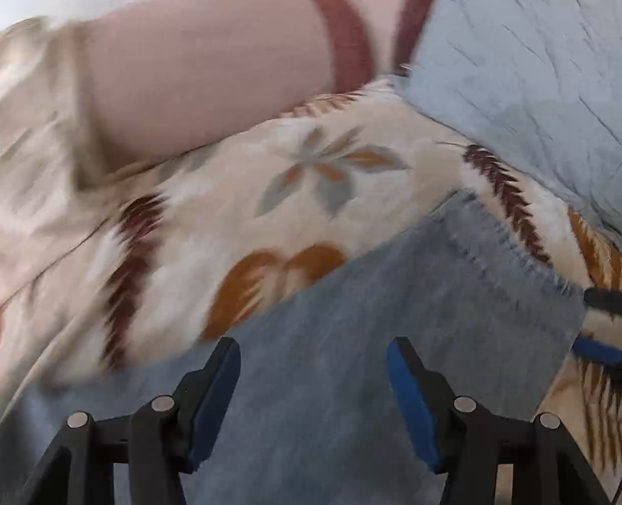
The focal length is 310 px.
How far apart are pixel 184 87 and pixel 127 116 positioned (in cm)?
7.6

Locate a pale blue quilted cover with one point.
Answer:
(568, 68)

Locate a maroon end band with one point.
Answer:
(348, 37)

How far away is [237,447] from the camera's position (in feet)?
0.512

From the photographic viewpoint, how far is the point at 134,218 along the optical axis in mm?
271

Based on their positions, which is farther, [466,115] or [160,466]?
[466,115]

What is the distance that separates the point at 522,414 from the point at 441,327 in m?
0.090

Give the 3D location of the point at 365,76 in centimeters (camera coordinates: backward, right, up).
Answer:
(-43.9, 8.8, 28.8)

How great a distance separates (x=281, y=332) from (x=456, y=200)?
0.634 feet

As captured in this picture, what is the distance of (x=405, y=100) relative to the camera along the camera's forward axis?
0.417 metres

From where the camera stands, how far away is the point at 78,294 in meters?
0.222

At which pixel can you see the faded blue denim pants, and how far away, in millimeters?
(341, 369), 187 millimeters

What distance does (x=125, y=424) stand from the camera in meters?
0.064

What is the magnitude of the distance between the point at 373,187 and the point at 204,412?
261mm

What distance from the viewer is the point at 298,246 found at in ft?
0.821

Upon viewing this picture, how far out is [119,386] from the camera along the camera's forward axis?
159mm

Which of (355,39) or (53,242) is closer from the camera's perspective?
(53,242)

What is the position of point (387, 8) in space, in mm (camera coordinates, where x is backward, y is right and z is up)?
(-390, 128, 416)

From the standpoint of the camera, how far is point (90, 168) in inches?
10.21

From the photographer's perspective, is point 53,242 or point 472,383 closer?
point 472,383
